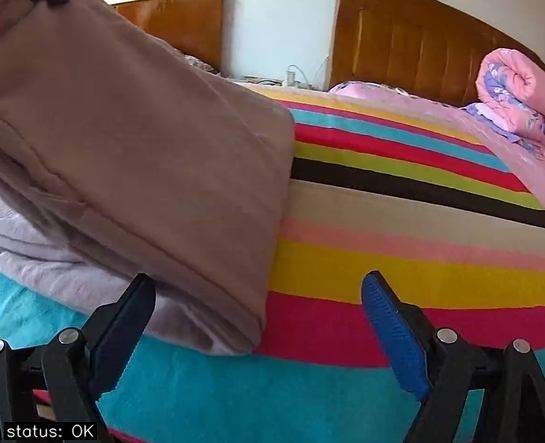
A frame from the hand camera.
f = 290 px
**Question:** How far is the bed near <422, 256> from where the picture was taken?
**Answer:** The z-distance from the camera to the bed near <422, 256> is 204 mm.

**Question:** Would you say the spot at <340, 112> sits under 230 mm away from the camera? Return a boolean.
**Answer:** False

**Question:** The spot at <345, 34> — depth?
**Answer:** The distance between the lens and the spot at <345, 34> is 1245 mm.

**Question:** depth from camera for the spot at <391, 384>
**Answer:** From the lens, the spot at <391, 384> is about 125 mm away.

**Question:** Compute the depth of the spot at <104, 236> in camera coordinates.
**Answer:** Along the camera's viewing axis, the spot at <104, 236> is 95 mm out.

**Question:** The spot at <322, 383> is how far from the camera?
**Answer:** The image puts the spot at <322, 383> at a depth of 126 mm.

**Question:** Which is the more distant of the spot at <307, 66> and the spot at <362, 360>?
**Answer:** Of the spot at <307, 66> and the spot at <362, 360>, the more remote from the camera is the spot at <307, 66>.

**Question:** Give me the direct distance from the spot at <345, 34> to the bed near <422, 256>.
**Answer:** Measured point to point, the spot at <345, 34> and the bed near <422, 256> are 1462 mm apart.

